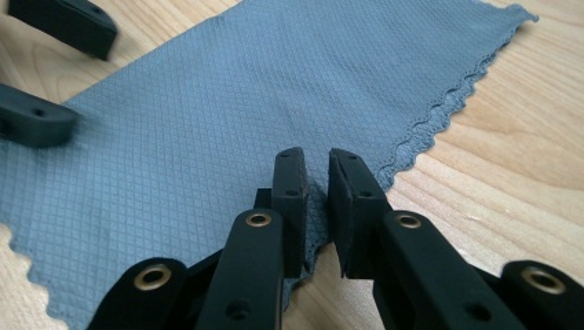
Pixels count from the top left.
Operator: Looking at this photo, what's the depth of pixel 466,252?
Robot: Around 4.1in.
Operator: For the log: distance between pixel 335,90 and pixel 22,270?
Robot: Around 5.2in.
Operator: For the log: distance between pixel 407,293 and pixel 300,58?
Robot: Around 4.7in.
Operator: How far is pixel 105,264 from me, looking through this camera?
Robot: Around 3.4in.
